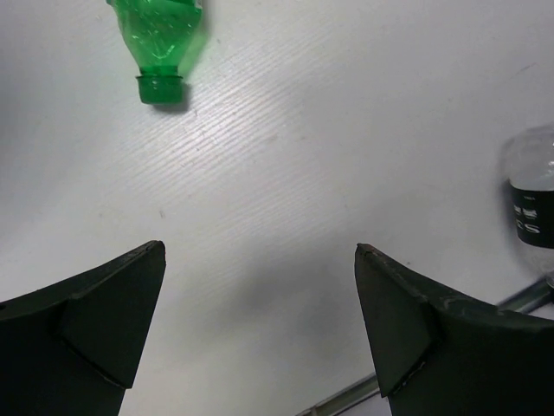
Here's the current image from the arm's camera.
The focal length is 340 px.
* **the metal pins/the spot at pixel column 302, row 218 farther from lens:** No metal pins in this image
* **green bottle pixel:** column 161, row 35
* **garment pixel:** Not in view
